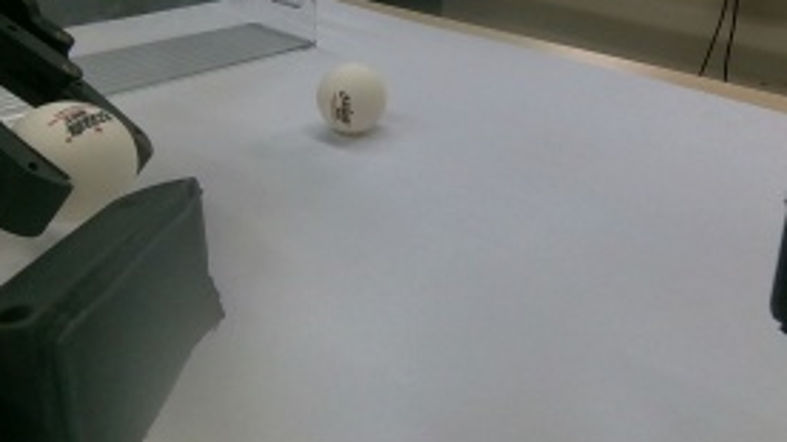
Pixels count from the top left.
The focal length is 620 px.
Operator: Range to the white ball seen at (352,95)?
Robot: 336 mm.
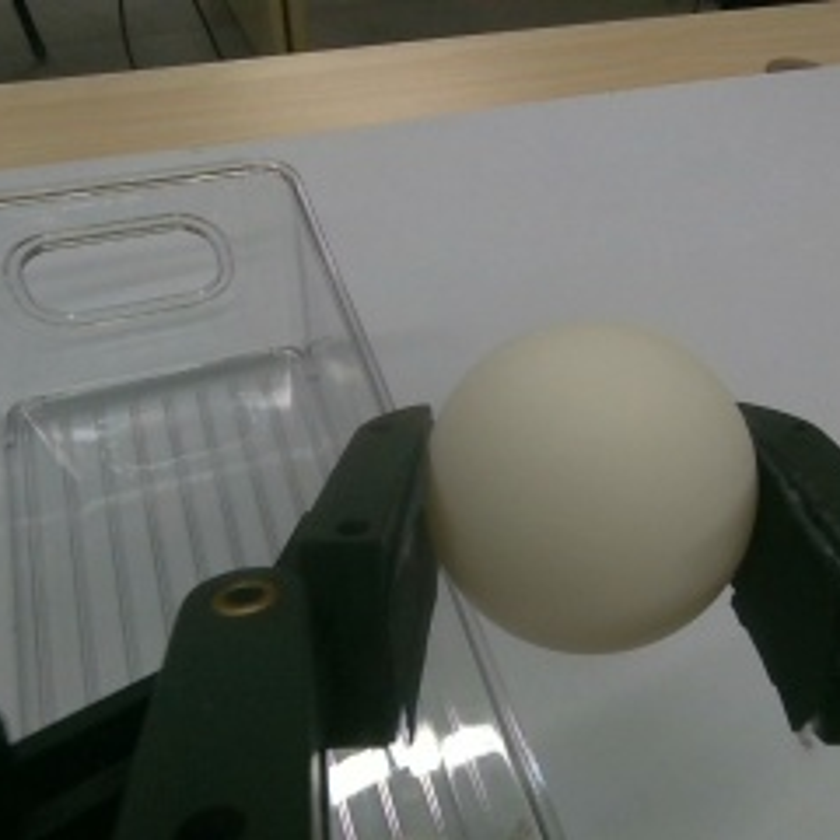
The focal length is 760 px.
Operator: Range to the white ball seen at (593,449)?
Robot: 71 mm.
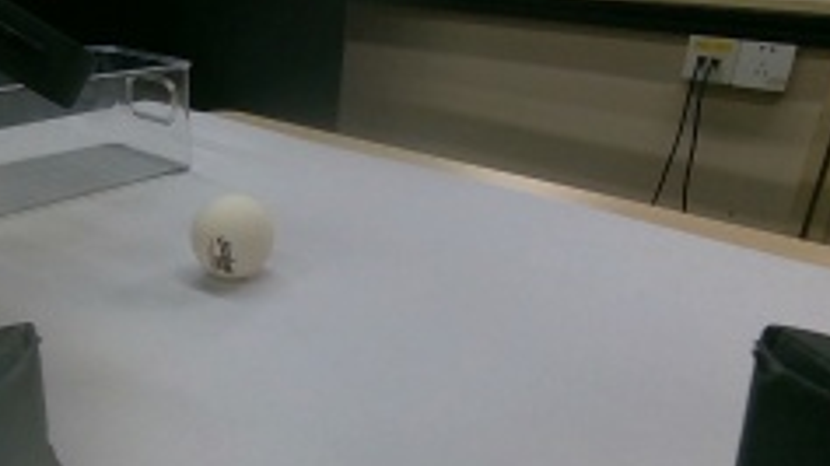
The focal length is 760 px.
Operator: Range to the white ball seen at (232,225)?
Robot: 347 mm.
